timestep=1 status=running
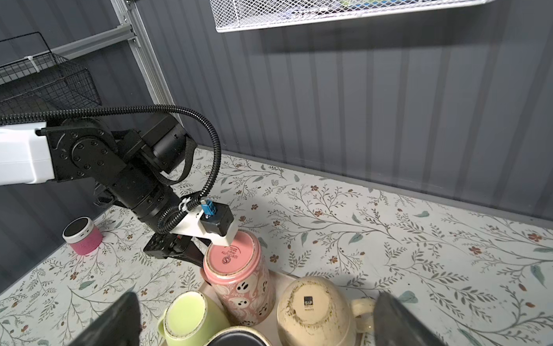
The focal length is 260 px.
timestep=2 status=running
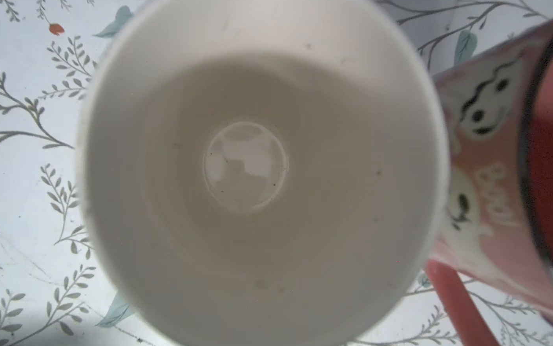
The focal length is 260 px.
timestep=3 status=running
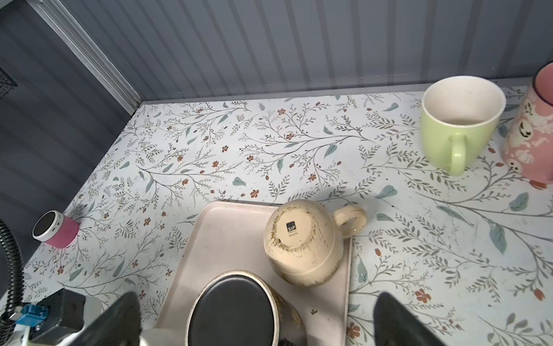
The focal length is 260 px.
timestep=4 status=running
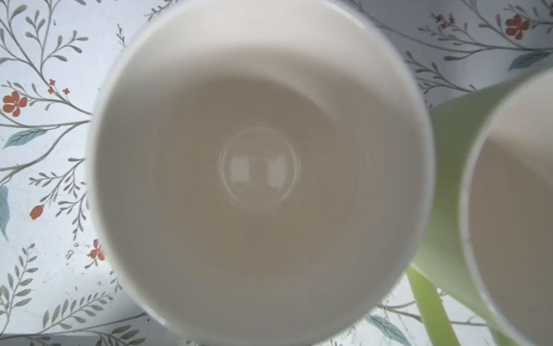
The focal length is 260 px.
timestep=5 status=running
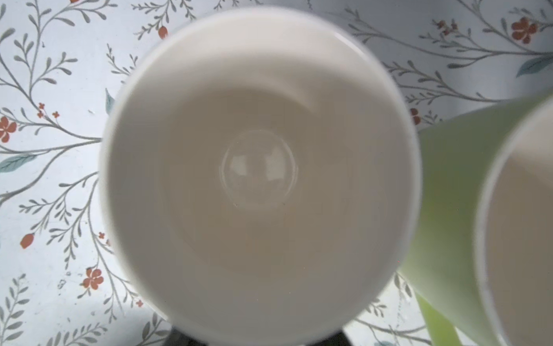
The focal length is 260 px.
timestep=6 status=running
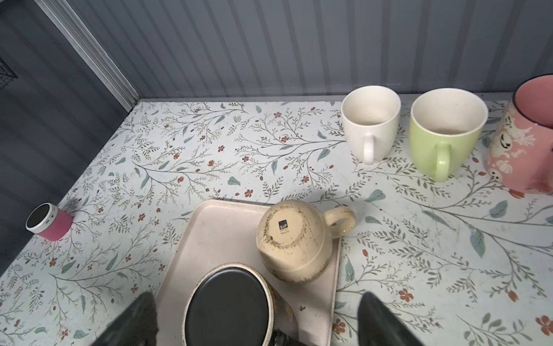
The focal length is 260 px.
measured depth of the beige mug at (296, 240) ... 32 centimetres.
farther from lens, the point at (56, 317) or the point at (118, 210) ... The point at (118, 210).
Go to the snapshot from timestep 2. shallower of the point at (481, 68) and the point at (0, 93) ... The point at (481, 68).
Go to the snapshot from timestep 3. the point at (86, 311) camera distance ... 24 centimetres.
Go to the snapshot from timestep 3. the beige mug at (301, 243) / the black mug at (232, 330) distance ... 11 centimetres.
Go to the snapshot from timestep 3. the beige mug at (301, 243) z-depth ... 31 centimetres.
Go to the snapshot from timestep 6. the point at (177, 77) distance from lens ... 71 centimetres.
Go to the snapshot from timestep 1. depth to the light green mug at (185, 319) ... 34 centimetres.
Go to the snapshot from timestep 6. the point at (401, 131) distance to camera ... 48 centimetres.
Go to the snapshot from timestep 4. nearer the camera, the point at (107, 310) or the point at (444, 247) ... The point at (444, 247).
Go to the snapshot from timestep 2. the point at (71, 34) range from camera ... 15 centimetres.
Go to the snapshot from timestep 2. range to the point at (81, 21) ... 15 centimetres.
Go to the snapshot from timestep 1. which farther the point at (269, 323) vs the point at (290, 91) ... The point at (290, 91).
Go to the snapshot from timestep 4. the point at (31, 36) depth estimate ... 16 centimetres.
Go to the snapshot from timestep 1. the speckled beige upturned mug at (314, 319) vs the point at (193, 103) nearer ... The speckled beige upturned mug at (314, 319).
